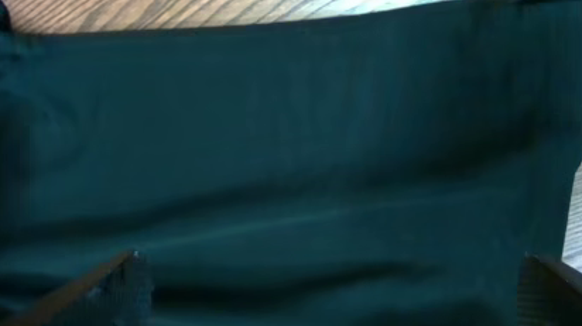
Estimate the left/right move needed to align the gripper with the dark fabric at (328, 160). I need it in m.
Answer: left: 0.004 meters
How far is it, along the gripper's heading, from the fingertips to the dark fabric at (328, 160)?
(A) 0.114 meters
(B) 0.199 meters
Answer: (B)
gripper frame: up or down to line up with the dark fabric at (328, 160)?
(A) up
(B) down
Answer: (B)
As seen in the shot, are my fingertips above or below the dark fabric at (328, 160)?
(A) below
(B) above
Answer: (A)
